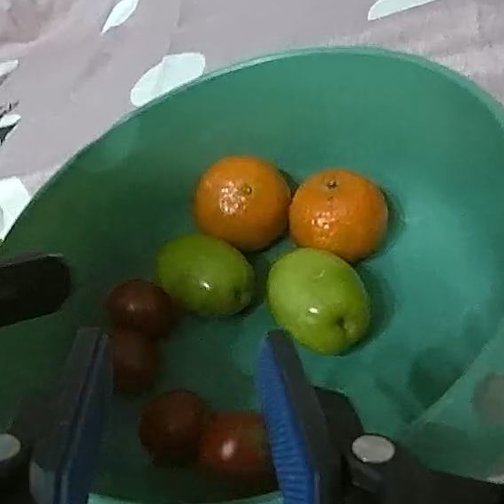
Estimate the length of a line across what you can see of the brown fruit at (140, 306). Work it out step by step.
Real span ~ 3.3 cm
Endpoints: (107, 297), (175, 316)
Span in pixels = sqrt((175 - 107)**2 + (316 - 297)**2) = 71 px
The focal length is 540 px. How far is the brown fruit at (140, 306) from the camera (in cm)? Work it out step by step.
Distance = focal length * real span / span in pixels = 540 * 3.3 / 71 = 25.1 cm
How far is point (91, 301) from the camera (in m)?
0.253
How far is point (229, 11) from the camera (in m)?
0.476
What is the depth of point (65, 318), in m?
0.238
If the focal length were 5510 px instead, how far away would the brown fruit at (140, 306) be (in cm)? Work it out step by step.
Distance = focal length * real span / span in pixels = 5510 * 3.3 / 71 = 256.1 cm
